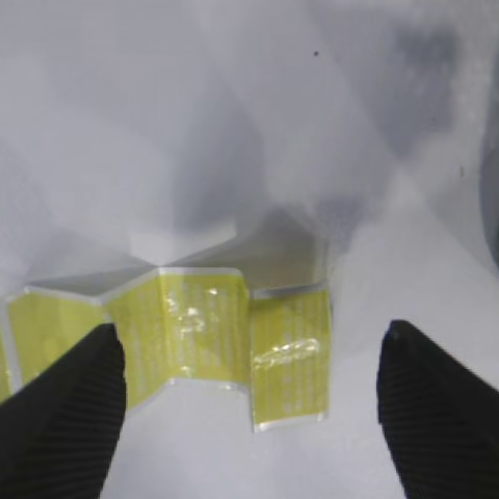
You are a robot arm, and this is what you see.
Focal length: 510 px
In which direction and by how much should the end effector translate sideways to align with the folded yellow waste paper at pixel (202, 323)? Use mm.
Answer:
Left 14mm.
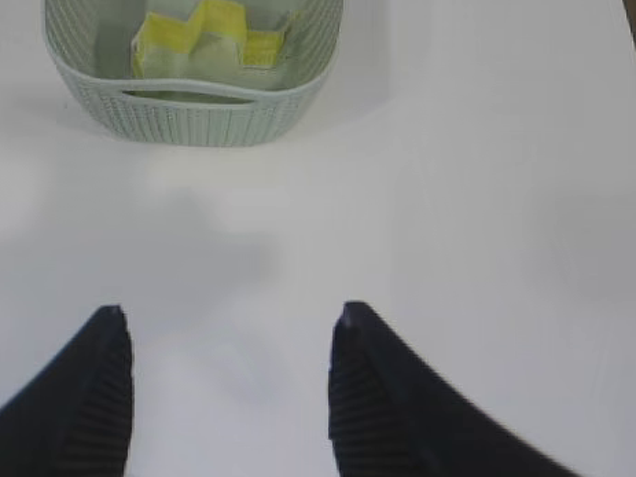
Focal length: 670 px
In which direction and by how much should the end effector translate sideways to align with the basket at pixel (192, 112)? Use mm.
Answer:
Left 14mm.
